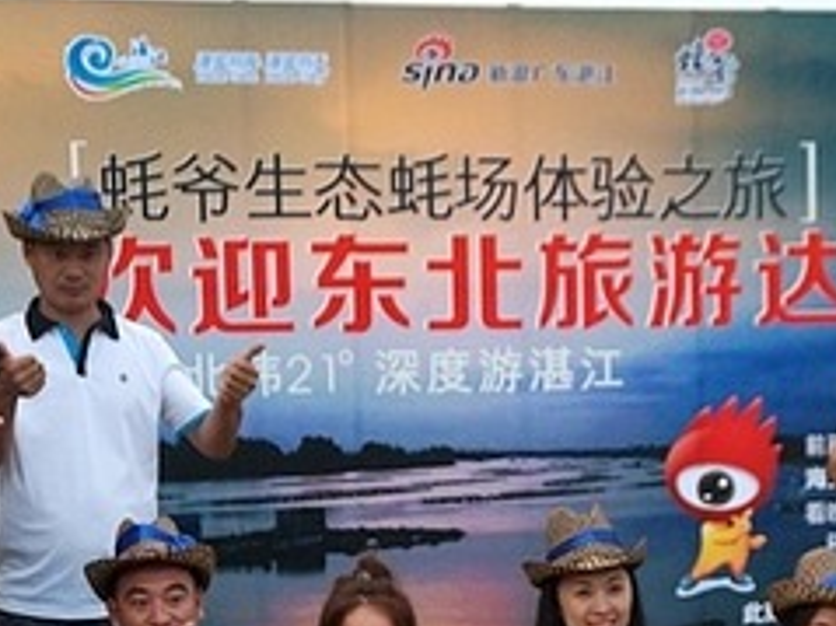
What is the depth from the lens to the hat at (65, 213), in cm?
537.0
